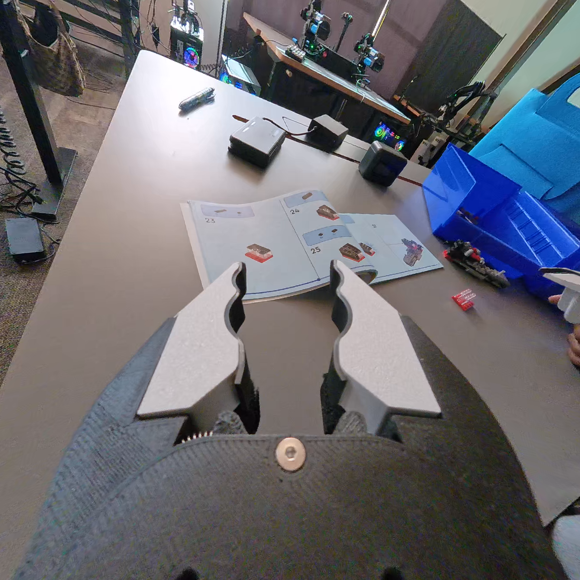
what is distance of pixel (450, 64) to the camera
Maybe 3452 millimetres.
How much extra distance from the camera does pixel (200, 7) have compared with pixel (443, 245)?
Estimated 1980 millimetres.
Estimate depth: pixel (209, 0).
Estimated at 2396 millimetres.
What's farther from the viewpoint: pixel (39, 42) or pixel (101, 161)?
Pixel (39, 42) is the farther one.
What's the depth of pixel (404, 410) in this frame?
Approximately 62 millimetres.
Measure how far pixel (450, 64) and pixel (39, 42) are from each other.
Roughly 4636 millimetres.
